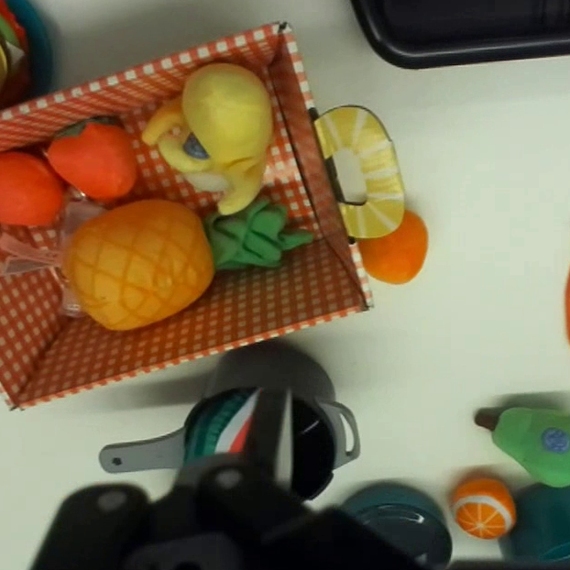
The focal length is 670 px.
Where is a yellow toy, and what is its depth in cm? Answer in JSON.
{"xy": [228, 117], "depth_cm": 35.9}
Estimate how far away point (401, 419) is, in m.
0.59
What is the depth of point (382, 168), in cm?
37.7
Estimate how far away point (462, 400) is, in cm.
58.5
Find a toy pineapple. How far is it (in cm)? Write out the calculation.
Position in the image: (141, 262)
Endpoints: (71, 291), (206, 237)
Apparent size = sqrt((206 - 71)^2 + (291 - 237)^2) = 145 px
Physical size ≈ 9.3 cm
Depth = focal length * physical size / apparent size = 670 * 9.3 / 145 = 43.0 cm
